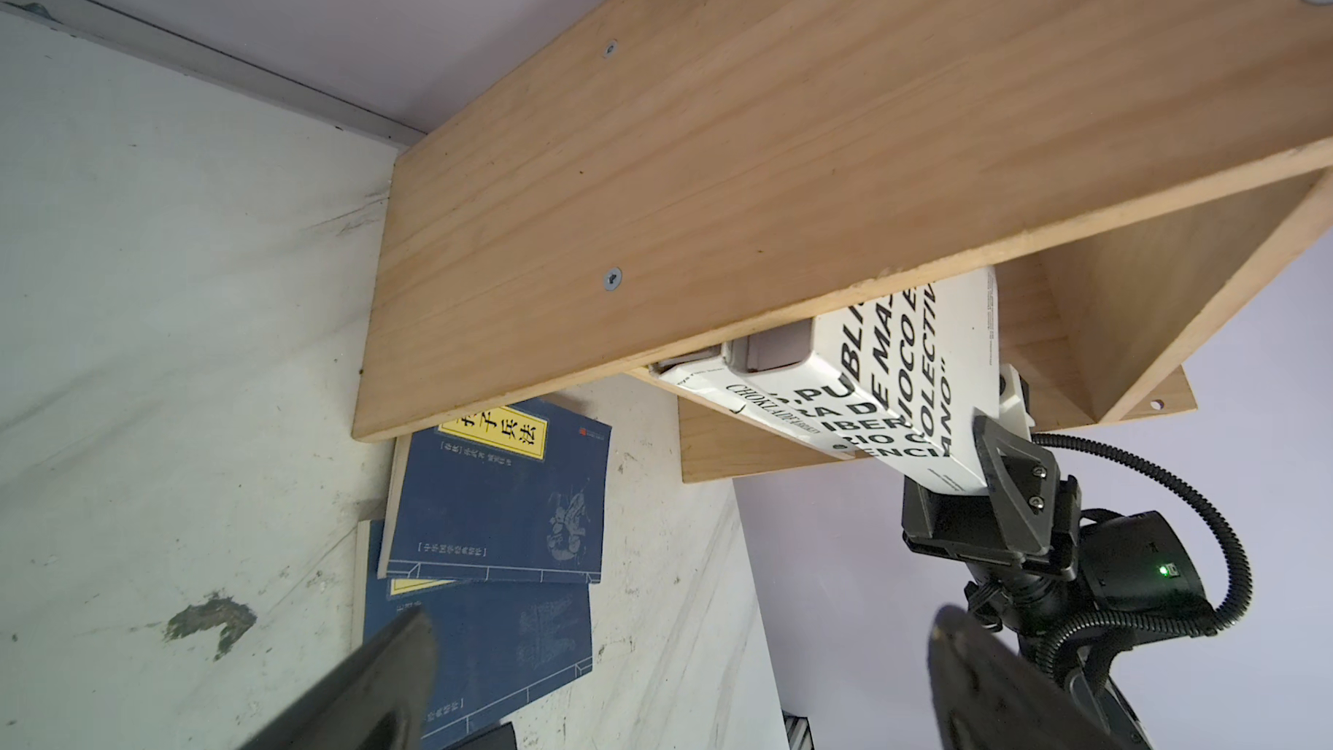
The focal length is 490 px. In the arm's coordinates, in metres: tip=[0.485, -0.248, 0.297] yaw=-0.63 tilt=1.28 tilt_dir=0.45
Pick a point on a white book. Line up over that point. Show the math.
White book: pixel (883, 372)
Going straight down, the gripper lands at: (166, 662)
Error right in the picture ~ 0.104 m
Error up in the picture ~ 0.095 m
Picture right, in the arm's axes = (cos(yaw), sin(yaw)) = (cos(-0.63), sin(-0.63)) = (0.808, -0.589)
Picture up, in the arm's axes = (-sin(yaw), cos(yaw)) = (0.589, 0.808)
Move = error right * picture right + error up * picture up = 0.104 * (0.808, -0.589) + 0.095 * (0.589, 0.808) = (0.140, 0.016) m
Target = tip + move = (0.485, -0.248) + (0.140, 0.016) = (0.625, -0.232) m
Length of the move = sqrt(0.140**2 + 0.016**2) = 0.141 m
Lined up to begin with (within 0.02 m)? 0.141 >= 0.02, so no
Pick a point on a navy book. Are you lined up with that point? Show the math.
Navy book: pixel (498, 476)
Going straight down, the gripper lands at: (166, 662)
Error right in the picture ~ 0.134 m
Error up in the picture ~ 0.112 m
Picture right, in the arm's axes = (cos(yaw), sin(yaw)) = (cos(-0.63), sin(-0.63)) = (0.808, -0.589)
Picture up, in the arm's axes = (-sin(yaw), cos(yaw)) = (0.589, 0.808)
Move = error right * picture right + error up * picture up = 0.134 * (0.808, -0.589) + 0.112 * (0.589, 0.808) = (0.174, 0.012) m
Target = tip + move = (0.485, -0.248) + (0.174, 0.012) = (0.659, -0.236) m
Length of the move = sqrt(0.174**2 + 0.012**2) = 0.174 m
Lined up (within 0.02 m)? 0.174 >= 0.02, so no
